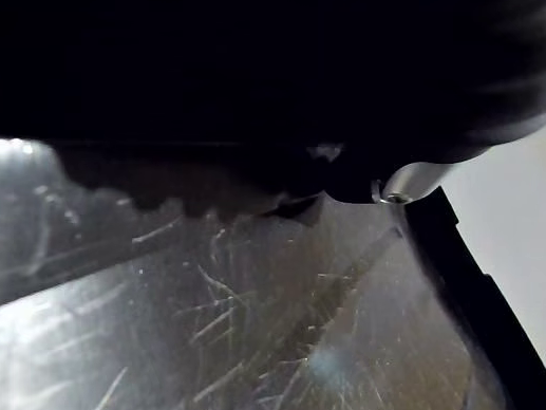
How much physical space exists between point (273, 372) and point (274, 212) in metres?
0.057

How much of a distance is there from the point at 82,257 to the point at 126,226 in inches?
1.23

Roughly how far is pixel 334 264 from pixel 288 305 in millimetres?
36

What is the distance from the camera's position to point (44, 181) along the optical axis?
95 millimetres

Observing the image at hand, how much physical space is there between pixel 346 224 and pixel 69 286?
0.392ft

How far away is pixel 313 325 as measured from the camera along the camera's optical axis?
0.131m

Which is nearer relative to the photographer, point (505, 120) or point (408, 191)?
point (505, 120)

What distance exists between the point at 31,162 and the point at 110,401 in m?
0.072

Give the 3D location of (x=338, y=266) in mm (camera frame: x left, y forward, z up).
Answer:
(-30, 148, -29)

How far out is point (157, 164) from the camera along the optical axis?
9.8 cm

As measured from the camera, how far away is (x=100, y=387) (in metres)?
0.083

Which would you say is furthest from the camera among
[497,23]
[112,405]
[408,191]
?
[408,191]

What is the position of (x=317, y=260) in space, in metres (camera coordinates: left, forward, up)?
(-0.019, 0.138, -0.024)

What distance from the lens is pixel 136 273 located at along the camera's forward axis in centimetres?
9.0

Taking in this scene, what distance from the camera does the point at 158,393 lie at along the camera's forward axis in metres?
0.085

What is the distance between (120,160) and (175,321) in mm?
50

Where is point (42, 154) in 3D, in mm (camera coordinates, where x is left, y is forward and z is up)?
(66, 88, 14)

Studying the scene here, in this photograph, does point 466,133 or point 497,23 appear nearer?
point 497,23

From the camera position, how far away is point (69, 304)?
0.100 meters

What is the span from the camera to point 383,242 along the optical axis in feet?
0.634

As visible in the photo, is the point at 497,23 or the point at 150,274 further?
the point at 150,274

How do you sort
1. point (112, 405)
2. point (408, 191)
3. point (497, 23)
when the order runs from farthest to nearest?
point (408, 191), point (112, 405), point (497, 23)

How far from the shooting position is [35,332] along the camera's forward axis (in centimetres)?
9.1
